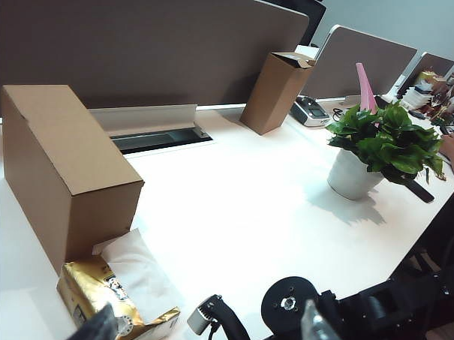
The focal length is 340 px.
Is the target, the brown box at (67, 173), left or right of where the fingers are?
That's left.
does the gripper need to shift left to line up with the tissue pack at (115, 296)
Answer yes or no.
yes
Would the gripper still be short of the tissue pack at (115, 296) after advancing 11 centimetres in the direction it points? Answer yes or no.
yes
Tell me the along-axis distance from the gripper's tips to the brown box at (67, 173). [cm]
Something like 28.8 centimetres.
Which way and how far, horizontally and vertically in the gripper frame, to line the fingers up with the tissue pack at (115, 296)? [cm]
The gripper should go 15.0 centimetres to the left and 25.3 centimetres down.
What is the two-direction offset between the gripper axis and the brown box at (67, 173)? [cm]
In the end effector's frame, pointing the fingers straight at the brown box at (67, 173) calls for a shift of 19.8 centimetres to the left and 10.7 centimetres down.
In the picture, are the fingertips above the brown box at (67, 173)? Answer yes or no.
No.
